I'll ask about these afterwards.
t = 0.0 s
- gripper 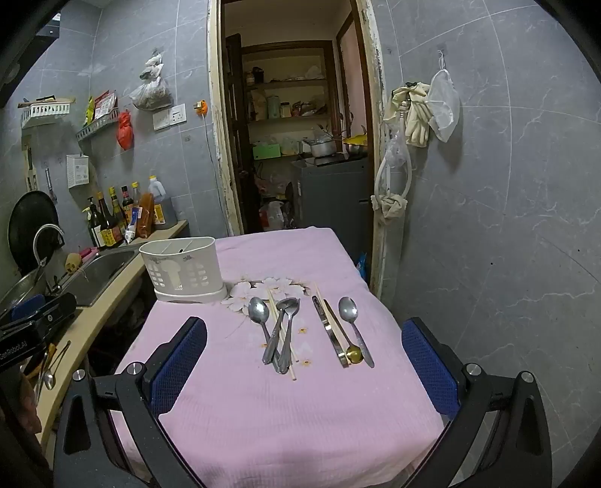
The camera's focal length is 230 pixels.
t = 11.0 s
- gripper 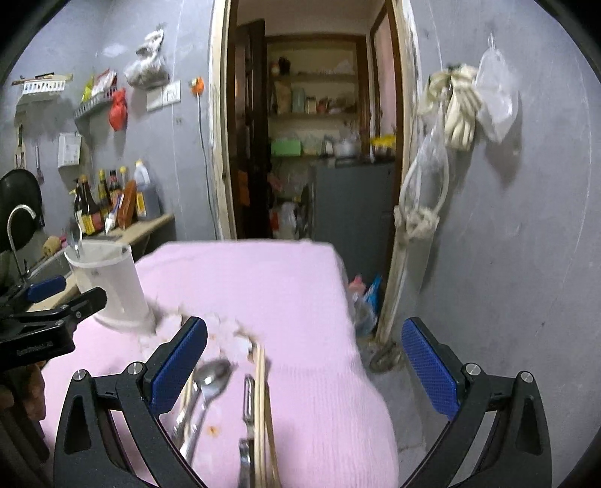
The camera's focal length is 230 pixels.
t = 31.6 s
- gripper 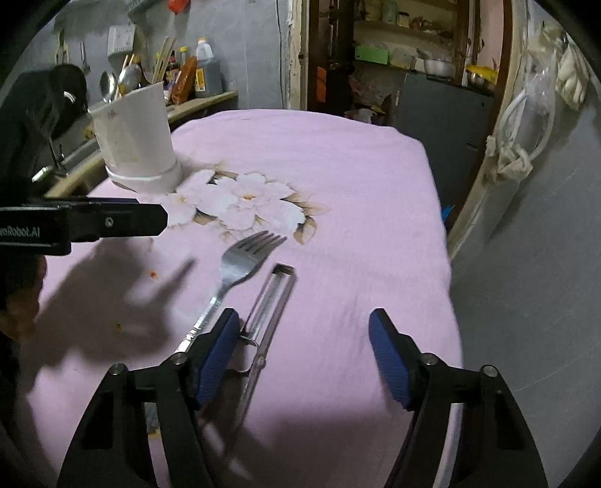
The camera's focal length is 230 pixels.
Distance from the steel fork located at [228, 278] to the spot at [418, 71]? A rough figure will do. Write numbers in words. One hundred ninety-seven centimetres
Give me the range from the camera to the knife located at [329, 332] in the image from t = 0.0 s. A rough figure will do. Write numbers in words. Thirty-six centimetres
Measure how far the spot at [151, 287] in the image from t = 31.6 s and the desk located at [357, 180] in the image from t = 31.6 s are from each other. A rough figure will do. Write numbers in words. Twenty-two centimetres
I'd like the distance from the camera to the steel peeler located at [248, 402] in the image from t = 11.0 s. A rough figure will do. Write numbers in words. Nineteen centimetres
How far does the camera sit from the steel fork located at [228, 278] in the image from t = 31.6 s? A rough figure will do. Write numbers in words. Fourteen centimetres
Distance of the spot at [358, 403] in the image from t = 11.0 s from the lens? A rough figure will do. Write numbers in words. Twenty centimetres
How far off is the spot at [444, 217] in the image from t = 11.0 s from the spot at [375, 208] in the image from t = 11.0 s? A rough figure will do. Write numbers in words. Fifty centimetres
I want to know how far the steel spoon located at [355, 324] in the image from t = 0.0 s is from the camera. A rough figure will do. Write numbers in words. Thirty-seven centimetres
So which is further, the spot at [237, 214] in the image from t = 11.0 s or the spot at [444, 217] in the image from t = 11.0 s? The spot at [237, 214] in the image from t = 11.0 s
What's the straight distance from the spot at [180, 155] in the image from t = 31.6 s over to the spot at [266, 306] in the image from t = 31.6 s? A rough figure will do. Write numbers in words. Twenty-eight centimetres
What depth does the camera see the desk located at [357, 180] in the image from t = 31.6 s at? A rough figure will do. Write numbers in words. Twenty-four centimetres
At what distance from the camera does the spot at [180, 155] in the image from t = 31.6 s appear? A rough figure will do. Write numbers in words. Twenty-nine centimetres
